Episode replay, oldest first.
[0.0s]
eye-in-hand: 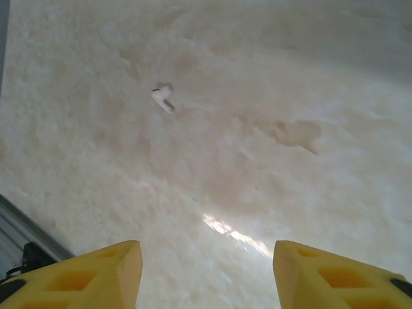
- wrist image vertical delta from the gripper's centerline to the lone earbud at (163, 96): up by 0.4 inches
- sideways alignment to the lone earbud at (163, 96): left by 1.9 inches
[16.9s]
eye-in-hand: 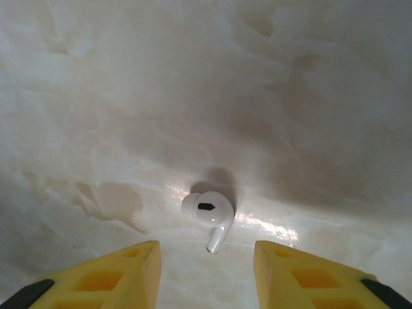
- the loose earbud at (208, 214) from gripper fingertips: 0.7 inches
